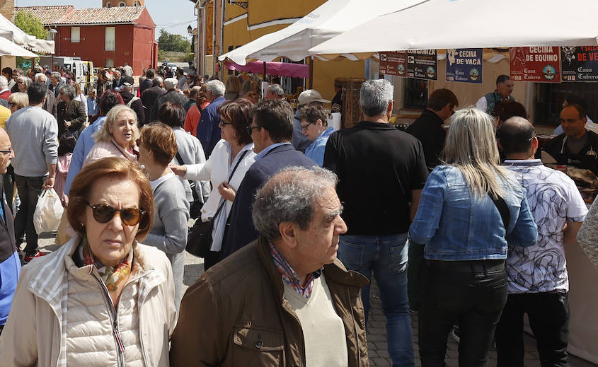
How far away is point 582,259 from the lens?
5.32 m

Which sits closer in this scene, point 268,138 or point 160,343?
point 160,343

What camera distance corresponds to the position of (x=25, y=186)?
7.65m

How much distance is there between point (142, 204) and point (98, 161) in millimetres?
202

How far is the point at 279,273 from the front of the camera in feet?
7.41

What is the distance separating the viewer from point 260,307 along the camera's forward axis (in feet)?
7.25

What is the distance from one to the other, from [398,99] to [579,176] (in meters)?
9.79

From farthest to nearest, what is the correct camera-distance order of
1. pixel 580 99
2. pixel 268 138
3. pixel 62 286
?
pixel 580 99, pixel 268 138, pixel 62 286

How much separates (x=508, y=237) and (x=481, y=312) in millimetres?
475

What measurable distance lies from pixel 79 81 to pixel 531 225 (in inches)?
1105

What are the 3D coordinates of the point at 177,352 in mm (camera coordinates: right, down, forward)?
(-384, 537, 2257)

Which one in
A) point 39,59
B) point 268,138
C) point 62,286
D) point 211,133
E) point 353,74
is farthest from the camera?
point 39,59

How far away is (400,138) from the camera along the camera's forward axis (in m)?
4.61

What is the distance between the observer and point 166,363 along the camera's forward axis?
2.29m

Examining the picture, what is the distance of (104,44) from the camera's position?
63475 millimetres

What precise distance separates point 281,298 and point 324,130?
4366mm

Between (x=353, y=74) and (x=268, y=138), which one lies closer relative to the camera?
(x=268, y=138)

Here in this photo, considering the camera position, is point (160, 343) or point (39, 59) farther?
point (39, 59)

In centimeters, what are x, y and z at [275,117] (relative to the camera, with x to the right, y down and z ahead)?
(-14, -39, 419)

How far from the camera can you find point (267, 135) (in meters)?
4.25

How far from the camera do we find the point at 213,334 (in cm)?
217

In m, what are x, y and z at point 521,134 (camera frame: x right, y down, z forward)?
(1.28, -0.28, 4.14)

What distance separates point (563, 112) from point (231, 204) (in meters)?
3.51
